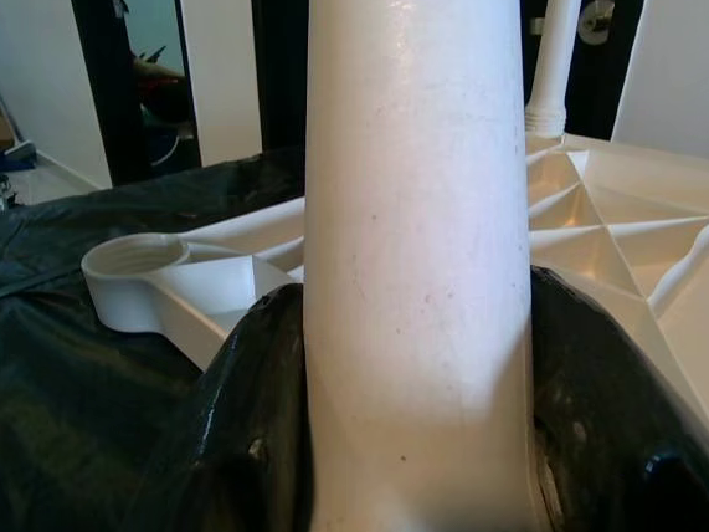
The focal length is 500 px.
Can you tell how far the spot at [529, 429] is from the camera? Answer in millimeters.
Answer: 72 millimeters
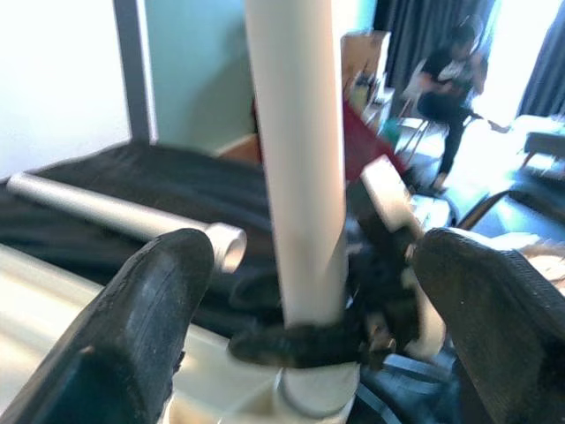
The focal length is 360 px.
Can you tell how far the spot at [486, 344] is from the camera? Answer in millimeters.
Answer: 73 millimeters
